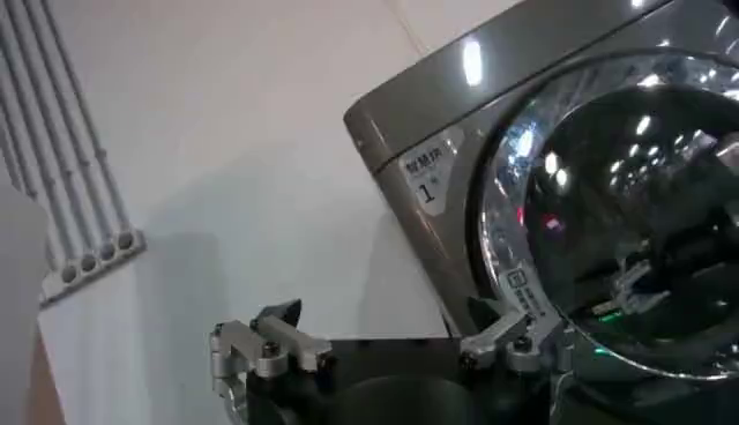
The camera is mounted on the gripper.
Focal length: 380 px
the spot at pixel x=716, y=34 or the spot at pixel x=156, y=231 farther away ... The spot at pixel x=156, y=231.
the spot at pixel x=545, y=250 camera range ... 0.6 m.
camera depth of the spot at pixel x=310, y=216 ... 1.5 m.
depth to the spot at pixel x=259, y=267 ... 1.5 m.
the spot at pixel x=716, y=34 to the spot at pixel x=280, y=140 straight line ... 1.4 m.
